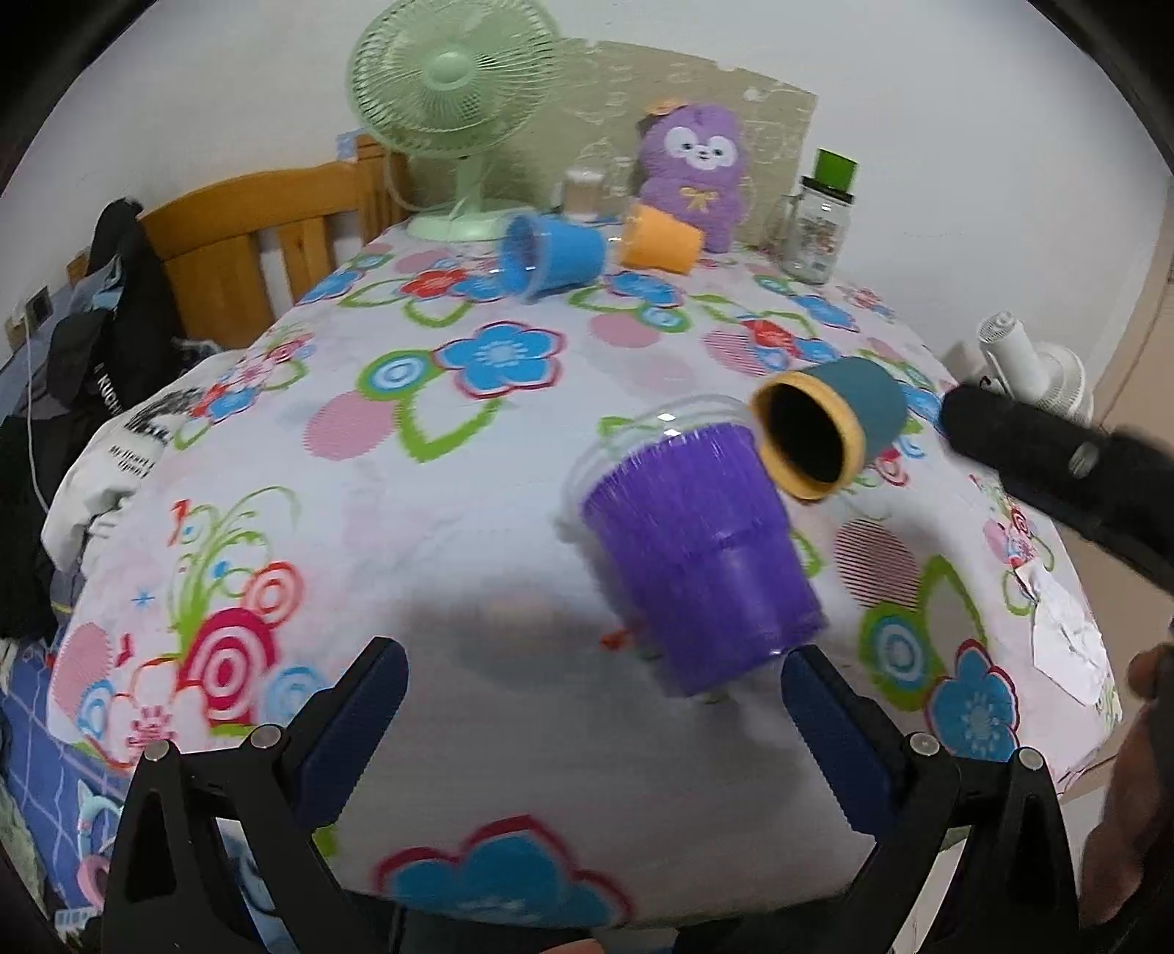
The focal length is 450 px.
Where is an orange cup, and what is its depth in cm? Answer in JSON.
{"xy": [654, 240], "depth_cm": 37.6}
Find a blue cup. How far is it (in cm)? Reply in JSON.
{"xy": [548, 253], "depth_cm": 29.5}
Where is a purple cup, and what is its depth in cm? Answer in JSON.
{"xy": [690, 521], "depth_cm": 13.0}
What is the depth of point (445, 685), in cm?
14.3
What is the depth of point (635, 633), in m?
0.165
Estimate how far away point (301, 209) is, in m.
0.474
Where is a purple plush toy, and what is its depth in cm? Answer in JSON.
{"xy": [695, 157], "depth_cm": 42.1}
